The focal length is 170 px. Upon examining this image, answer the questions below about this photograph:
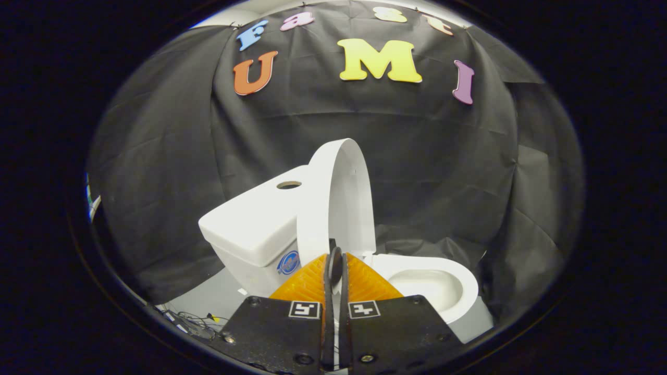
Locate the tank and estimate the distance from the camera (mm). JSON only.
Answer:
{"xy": [255, 224], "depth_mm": 169}

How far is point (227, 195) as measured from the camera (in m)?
0.994

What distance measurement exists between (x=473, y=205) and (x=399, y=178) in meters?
0.560

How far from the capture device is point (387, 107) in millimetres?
706

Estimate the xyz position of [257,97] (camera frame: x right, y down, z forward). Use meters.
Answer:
(-0.486, -0.643, 0.771)

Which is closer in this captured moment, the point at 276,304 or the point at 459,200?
the point at 276,304

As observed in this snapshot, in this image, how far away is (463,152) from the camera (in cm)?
71.5

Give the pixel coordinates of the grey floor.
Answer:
(209, 296)

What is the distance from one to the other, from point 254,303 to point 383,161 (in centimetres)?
87.6

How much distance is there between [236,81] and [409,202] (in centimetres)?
142.4

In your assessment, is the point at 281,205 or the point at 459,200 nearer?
the point at 281,205

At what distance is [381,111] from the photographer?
724 millimetres

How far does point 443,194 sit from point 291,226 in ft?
3.181

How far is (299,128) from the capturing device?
2.763ft

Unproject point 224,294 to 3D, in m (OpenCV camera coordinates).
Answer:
(-0.650, 0.685, 0.584)

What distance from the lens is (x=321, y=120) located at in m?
0.802

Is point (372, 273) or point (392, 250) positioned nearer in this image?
point (372, 273)

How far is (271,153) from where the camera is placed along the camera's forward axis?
931 mm

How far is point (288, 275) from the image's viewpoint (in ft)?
0.592
